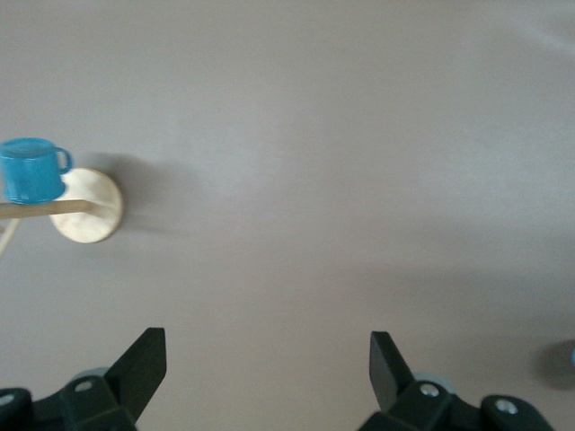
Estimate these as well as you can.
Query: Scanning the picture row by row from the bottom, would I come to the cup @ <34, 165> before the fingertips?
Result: no
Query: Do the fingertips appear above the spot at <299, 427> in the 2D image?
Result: yes
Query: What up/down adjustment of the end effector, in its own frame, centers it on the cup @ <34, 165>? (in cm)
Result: up by 10.7 cm
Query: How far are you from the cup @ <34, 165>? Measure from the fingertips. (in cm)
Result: 45.0 cm
